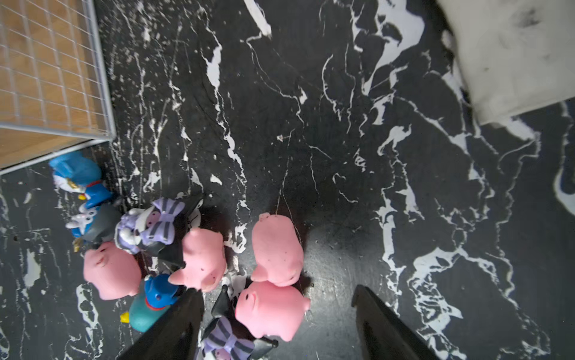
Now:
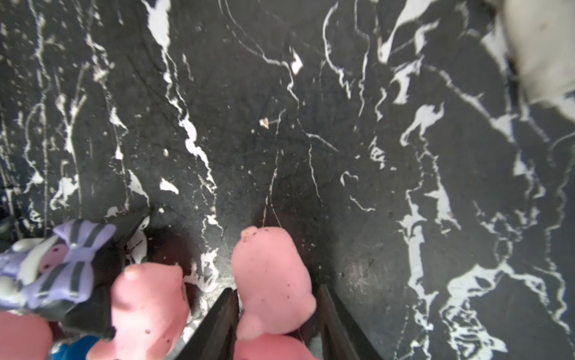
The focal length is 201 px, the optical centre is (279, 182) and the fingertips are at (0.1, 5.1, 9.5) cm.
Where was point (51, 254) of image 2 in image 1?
[151, 216]
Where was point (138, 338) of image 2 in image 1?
[197, 272]
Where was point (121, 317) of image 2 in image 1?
[187, 257]
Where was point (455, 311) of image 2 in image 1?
[419, 282]
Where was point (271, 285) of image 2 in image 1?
[275, 251]
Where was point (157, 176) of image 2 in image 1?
[209, 172]
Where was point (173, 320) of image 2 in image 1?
[216, 266]
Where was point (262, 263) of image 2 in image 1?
[270, 236]
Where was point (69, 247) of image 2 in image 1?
[161, 213]
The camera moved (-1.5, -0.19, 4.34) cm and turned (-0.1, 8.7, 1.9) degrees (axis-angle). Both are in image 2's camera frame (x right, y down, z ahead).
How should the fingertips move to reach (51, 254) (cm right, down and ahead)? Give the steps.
Match in image 1: (151, 216)
Lens distortion: small
Without the rotation = (151, 216) rotated by (0.1, -8.7, -1.9) degrees = (105, 225)
Shift in x = 105 - 51 = 54 px
Pixels from centre = 105 - 279 = -174 px
Depth = (focal length * move right - pixels from centre * move ahead) / shift = (201 * (-1.5) - (-174) * 4.34) / 54 = (-301.5 - (-755.16)) / 54 = 453.66 / 54 = 8.4 cm
Right of the camera ~ -9.5 cm
Down from the camera ~ 2.8 cm
From the fingertips = (right, down, depth) - fingertips = (-9.5, 2.8, 8.4) - (0.1, 5.1, 9.5) = (-9.6, -2.3, -1.1) cm
Between the fingers? no
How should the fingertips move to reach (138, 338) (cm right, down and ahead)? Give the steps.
Match in image 1: (197, 272)
Lens distortion: small
Without the rotation = (197, 272) rotated by (0.1, -8.7, -1.9) degrees = (162, 282)
Shift in y = 282 - 338 = -56 px
Pixels from centre = 282 - 182 = 100 px
Depth = (focal length * move down - pixels from centre * move ahead) / shift = (201 * (-0.19) - 100 * 4.34) / (-56) = (-38.19 - 434) / (-56) = -472.19 / (-56) = 8.4 cm
Right of the camera ~ -5.9 cm
Down from the camera ~ 6.1 cm
From the fingertips = (right, down, depth) - fingertips = (-5.9, 6.1, 8.4) - (0.1, 5.1, 9.5) = (-6.0, 1.0, -1.1) cm
Between the fingers? no
